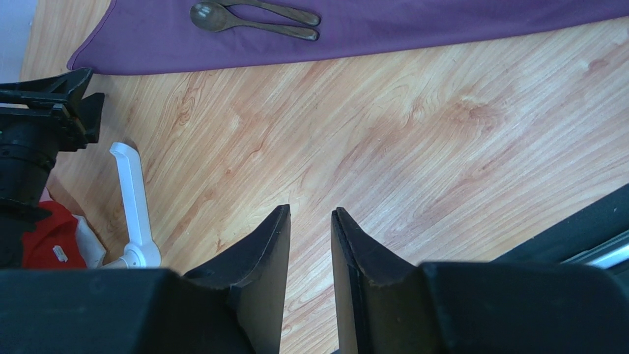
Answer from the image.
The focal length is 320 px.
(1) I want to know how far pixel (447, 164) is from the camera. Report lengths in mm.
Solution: Pixel (447, 164) sits about 294 mm away.
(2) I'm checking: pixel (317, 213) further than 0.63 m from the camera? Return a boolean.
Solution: False
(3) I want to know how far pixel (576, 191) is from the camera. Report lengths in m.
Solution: 0.256 m.
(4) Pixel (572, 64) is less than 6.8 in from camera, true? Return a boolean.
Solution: False
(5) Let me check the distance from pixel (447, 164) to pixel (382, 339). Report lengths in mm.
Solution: 271 mm
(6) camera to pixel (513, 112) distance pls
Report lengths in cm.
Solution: Depth: 26.3 cm.
